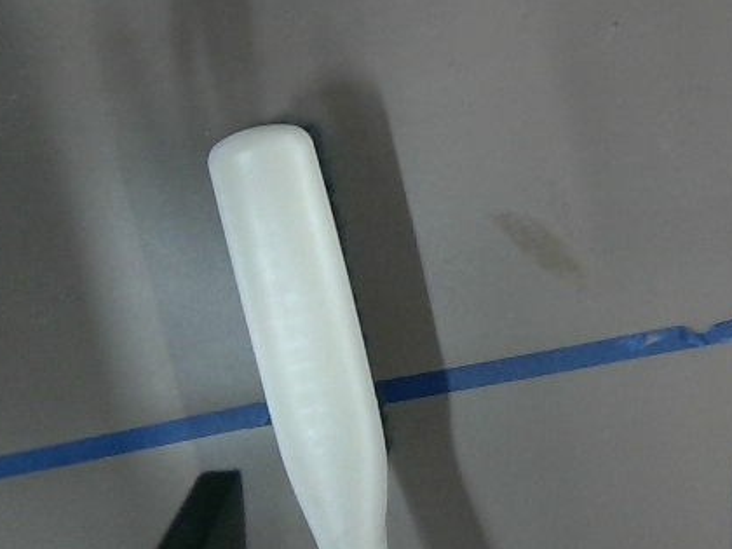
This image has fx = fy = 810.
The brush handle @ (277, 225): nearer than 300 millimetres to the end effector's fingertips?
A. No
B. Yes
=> B
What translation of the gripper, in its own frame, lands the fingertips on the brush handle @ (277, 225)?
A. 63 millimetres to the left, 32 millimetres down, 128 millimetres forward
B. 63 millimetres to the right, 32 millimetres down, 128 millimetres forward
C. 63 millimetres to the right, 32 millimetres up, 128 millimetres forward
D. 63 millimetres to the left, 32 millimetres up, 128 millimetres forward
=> D
